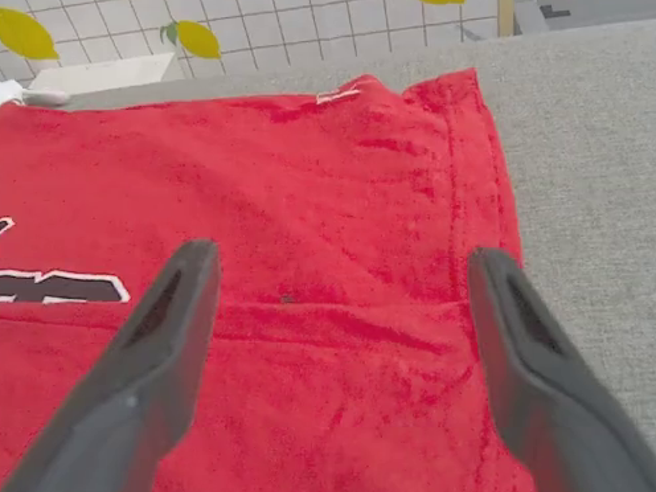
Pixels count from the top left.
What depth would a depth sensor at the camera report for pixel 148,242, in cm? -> 27.7cm.
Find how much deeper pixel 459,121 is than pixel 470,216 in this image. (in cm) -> 4.7cm.
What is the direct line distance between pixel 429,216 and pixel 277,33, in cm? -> 71.5cm.
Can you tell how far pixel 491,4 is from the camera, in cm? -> 84.3cm.
